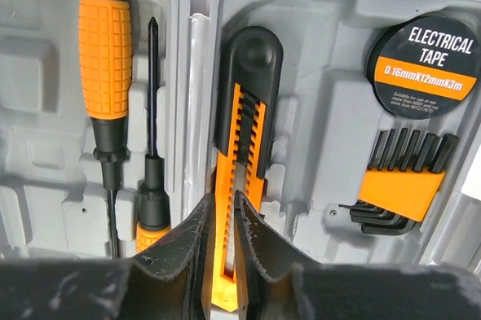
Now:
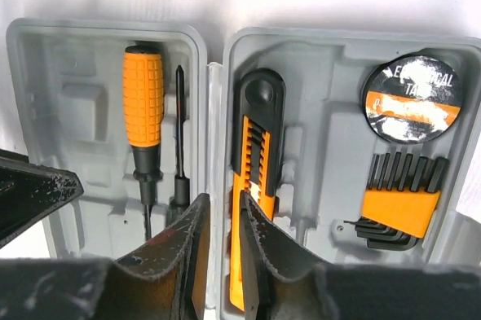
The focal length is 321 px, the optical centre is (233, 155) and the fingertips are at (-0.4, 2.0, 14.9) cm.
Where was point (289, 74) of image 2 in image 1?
[285, 34]
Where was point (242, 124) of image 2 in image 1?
[232, 93]
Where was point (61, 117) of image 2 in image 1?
out of view
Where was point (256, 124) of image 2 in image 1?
[249, 94]
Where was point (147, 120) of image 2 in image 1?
[112, 86]
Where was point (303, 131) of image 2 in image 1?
[298, 103]
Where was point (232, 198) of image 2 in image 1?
[214, 181]
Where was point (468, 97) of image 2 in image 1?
out of view
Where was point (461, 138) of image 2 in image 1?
[474, 113]
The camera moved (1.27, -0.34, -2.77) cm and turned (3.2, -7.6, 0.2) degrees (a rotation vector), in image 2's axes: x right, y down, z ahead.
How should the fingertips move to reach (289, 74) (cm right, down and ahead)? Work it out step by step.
Match in image 1: (285, 34)
Lens distortion: small
With the camera's turn undone = (285, 34) rotated by (-3.2, 7.6, -0.2) degrees = (328, 50)
Disparity in x = 328 - 289 = 39 px
Pixels from centre = 328 - 233 = 95 px
Depth = (focal length × move right - pixels from centre × move ahead) / disparity = (321 × 1.27 - 95 × (-2.77)) / 39 = (407.67 - (-263.15)) / 39 = 670.82 / 39 = 17.2 cm
Right of the camera = (x - centre x) × depth / focal length = (289 - 233) × 17.2 / 321 = 3.0 cm
Down from the camera = (y - centre y) × depth / focal length = (74 - 155) × 17.2 / 321 = -4.3 cm
From the fingertips = (right, down, depth) - fingertips = (3.0, -4.3, 17.2) - (-0.4, 2.0, 14.9) = (3.4, -6.3, 2.3) cm
Between the fingers? no
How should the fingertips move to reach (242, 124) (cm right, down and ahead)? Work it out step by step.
Match in image 1: (232, 93)
Lens distortion: small
With the camera's turn undone = (232, 93) rotated by (-3.2, 7.6, -0.2) degrees = (274, 111)
Disparity in x = 274 - 242 = 32 px
Pixels from centre = 274 - 233 = 41 px
Depth = (focal length × move right - pixels from centre × move ahead) / disparity = (321 × 1.27 - 41 × (-2.77)) / 32 = (407.67 - (-113.57)) / 32 = 521.24 / 32 = 16.3 cm
Right of the camera = (x - centre x) × depth / focal length = (242 - 233) × 16.3 / 321 = 0.5 cm
Down from the camera = (y - centre y) × depth / focal length = (124 - 155) × 16.3 / 321 = -1.6 cm
From the fingertips = (right, down, depth) - fingertips = (0.5, -1.6, 16.3) - (-0.4, 2.0, 14.9) = (0.9, -3.6, 1.4) cm
Between the fingers? no
